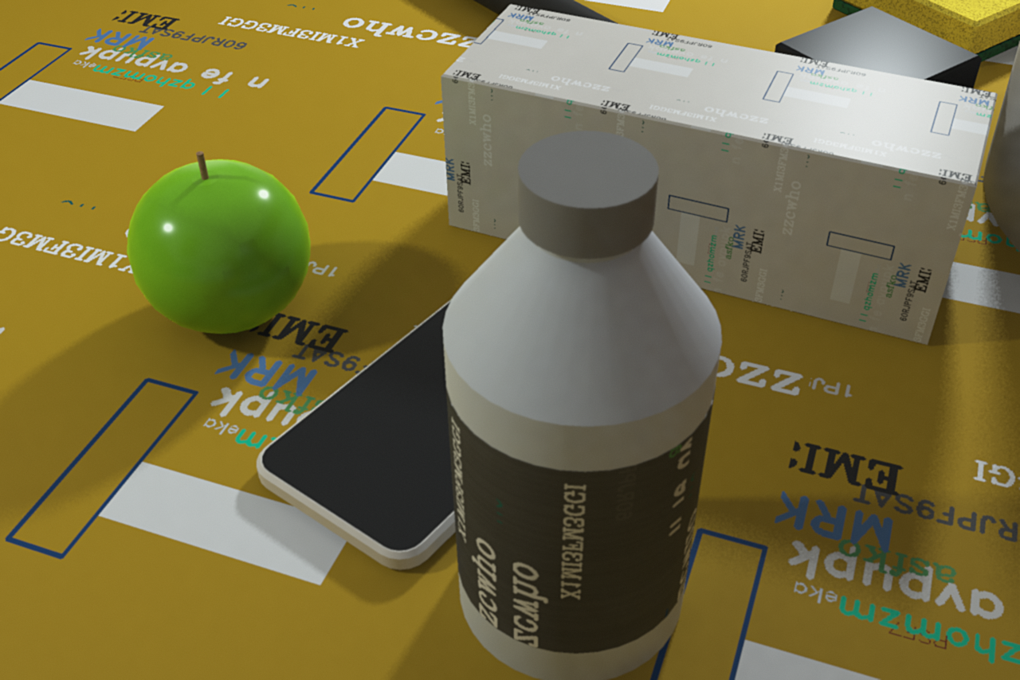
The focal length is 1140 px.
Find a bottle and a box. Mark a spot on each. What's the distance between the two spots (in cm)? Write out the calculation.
Bottle: pixel (578, 418), depth ~ 24.9 cm
Box: pixel (735, 159), depth ~ 40.3 cm
Offset in the image plane ~ 10.3 cm
Depth offset = 40.3 - 24.9 = 15.4 cm
Straight-line distance = sqrt(offset in the image plane**2 + depth offset**2) = sqrt(10.3**2 + 15.4**2) = 18.5 cm
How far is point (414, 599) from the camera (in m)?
0.34
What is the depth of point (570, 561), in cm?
28.1
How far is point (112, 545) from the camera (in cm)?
35.5
